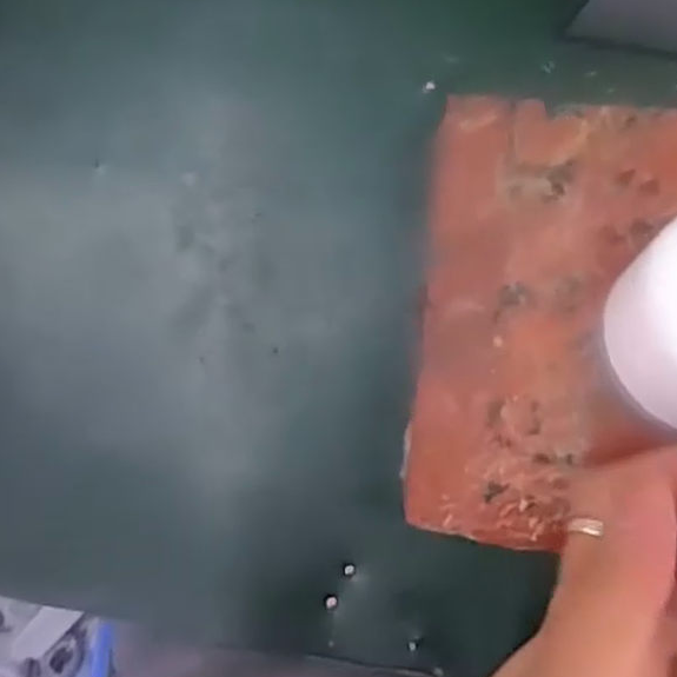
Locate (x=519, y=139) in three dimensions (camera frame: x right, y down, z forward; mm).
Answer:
(61, -67, 260)

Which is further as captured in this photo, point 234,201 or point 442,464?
point 234,201

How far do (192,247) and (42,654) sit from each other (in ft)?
2.30

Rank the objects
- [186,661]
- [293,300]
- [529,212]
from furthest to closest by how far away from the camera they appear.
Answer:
[186,661]
[293,300]
[529,212]

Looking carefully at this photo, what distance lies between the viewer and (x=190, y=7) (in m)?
0.30

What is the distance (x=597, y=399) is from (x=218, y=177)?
0.16 m

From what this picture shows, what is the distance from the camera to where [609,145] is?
257mm

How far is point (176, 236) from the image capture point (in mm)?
302

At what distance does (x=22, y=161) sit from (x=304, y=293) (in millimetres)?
122

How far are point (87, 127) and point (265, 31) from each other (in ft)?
0.26

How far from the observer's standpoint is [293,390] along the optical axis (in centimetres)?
30.3

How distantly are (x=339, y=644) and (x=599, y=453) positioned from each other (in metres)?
0.12

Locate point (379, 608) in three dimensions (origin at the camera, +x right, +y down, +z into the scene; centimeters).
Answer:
(1.5, 9.5, 30.0)

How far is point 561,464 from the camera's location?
26.1 cm

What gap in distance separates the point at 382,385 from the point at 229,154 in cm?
10.6

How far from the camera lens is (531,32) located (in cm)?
30.1

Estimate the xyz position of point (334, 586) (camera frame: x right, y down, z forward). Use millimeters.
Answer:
(-1, 88, 301)

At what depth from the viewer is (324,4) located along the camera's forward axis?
0.30m

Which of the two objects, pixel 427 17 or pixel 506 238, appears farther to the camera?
pixel 427 17

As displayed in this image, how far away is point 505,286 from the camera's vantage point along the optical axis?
0.26m

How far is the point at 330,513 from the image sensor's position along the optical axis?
30.2 cm

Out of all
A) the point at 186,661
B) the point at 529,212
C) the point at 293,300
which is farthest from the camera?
the point at 186,661
